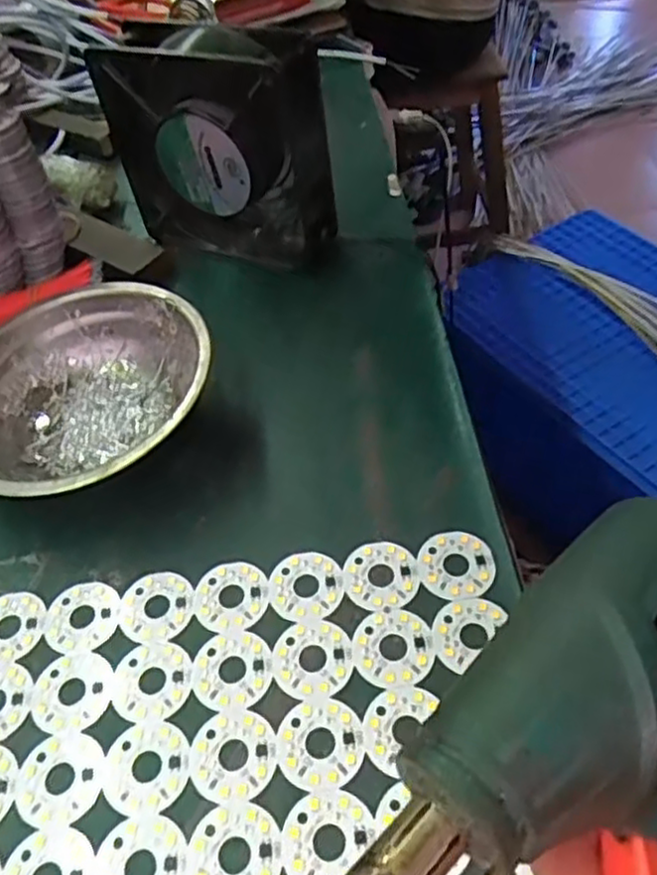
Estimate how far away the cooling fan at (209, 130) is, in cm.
39.8
